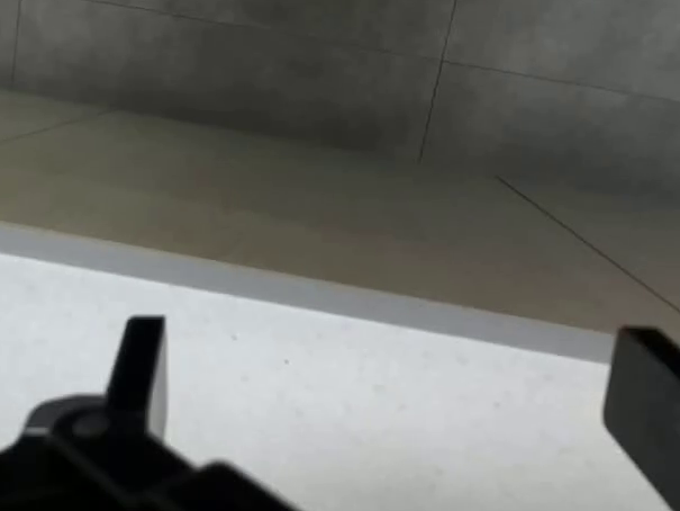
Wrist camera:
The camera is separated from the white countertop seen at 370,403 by 346 millimeters.
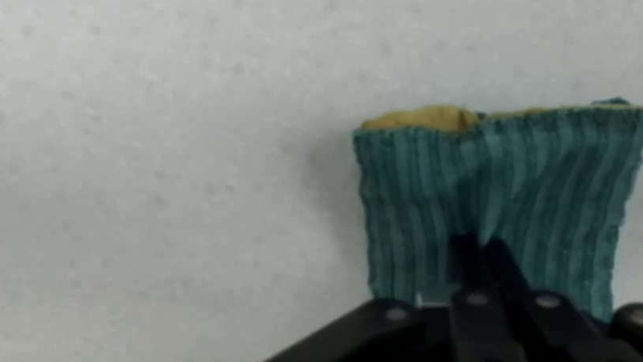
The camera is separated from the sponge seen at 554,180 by 150 millimeters.
